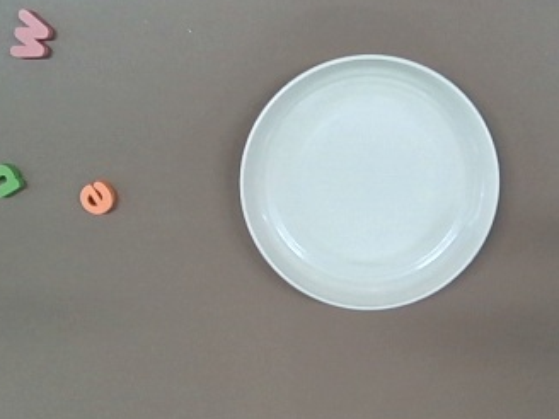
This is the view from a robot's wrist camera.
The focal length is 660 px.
Between the surface at (x=443, y=48) and the surface at (x=91, y=317), the one that comes first in depth is the surface at (x=443, y=48).
The camera sees the surface at (x=96, y=11) at a depth of 52 cm.
The segment joining the surface at (x=5, y=169) and the surface at (x=96, y=11) has a length of 14 cm.
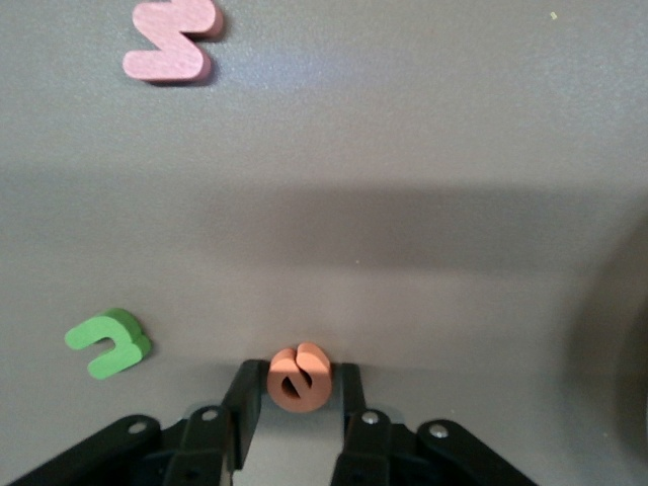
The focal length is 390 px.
Between the surface at (x=402, y=113) and the surface at (x=395, y=401), the one that comes first in depth is the surface at (x=402, y=113).
The camera sees the surface at (x=604, y=142) at a depth of 13 cm.
The segment joining the surface at (x=538, y=228) and the surface at (x=395, y=401) has a length of 9 cm.
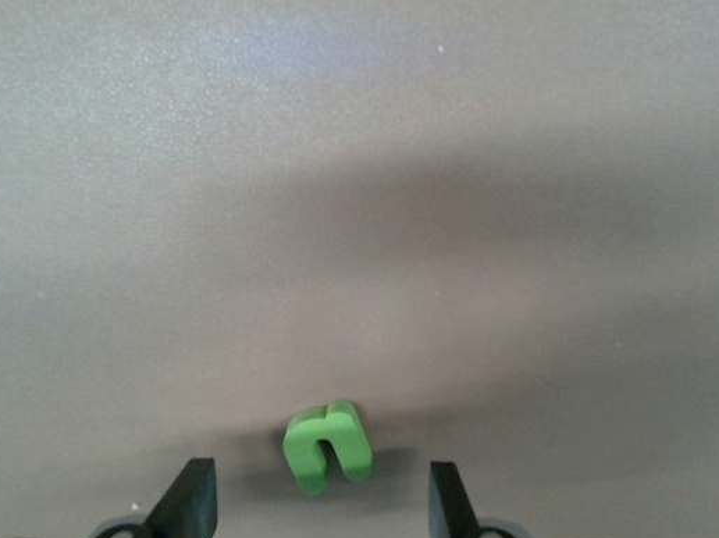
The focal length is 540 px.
The camera sees the surface at (x=82, y=188) at a depth of 15 cm.
The segment joining the surface at (x=298, y=355) and the surface at (x=82, y=188) has a length of 8 cm.
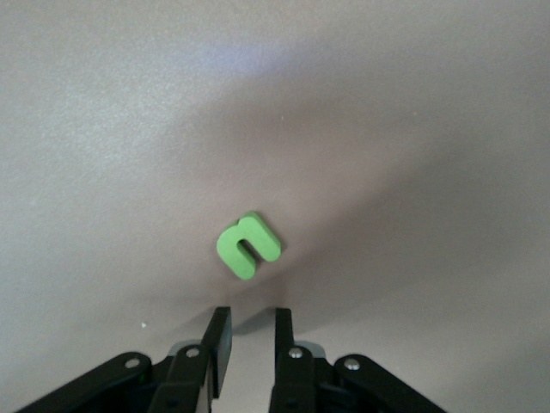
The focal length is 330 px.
The camera sees the surface at (x=235, y=218) at a depth of 15 cm.
The segment joining the surface at (x=275, y=137) and the surface at (x=88, y=41) has a length of 8 cm.
